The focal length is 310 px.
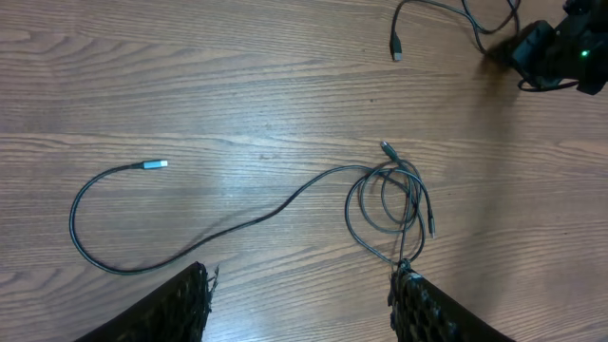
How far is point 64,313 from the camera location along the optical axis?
0.364 meters

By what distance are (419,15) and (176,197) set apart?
497mm

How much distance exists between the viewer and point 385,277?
493 millimetres

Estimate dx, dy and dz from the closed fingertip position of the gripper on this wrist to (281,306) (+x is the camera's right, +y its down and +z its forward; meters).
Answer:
(-0.033, 0.160, 0.347)

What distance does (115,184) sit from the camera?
0.386m

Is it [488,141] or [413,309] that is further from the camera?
[488,141]

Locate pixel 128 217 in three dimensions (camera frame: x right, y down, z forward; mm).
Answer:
(-224, 58, 389)

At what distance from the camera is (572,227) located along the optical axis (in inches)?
24.62

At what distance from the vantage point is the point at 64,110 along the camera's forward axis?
373 mm

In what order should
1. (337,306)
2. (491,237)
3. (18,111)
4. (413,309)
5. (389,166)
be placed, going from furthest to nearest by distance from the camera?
(491,237) → (389,166) → (337,306) → (18,111) → (413,309)

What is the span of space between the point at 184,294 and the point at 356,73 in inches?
18.51

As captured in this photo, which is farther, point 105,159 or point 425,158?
point 425,158

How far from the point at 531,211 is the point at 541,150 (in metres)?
0.124

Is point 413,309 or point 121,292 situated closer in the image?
point 413,309

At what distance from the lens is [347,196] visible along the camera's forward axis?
0.479 meters

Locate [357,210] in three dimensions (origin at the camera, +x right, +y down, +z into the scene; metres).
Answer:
(0.082, 0.061, 0.484)

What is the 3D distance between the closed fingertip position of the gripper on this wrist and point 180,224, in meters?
0.354

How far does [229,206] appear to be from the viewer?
16.81 inches

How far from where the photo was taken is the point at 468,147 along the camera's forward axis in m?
0.554

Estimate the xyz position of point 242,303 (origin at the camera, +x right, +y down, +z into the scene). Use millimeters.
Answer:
(-87, 183, 426)

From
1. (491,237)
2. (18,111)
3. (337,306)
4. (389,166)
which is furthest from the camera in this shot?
(491,237)

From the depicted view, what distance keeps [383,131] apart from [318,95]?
4.81 inches

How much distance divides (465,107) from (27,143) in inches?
25.79

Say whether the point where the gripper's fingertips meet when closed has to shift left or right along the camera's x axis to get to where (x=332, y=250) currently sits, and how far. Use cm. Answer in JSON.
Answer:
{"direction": "right", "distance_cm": 4.1}

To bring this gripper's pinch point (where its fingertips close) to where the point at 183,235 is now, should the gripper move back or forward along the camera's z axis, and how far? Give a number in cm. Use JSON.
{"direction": "forward", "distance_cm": 31.3}

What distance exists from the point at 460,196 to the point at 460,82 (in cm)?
20.6

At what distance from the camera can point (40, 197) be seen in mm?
362
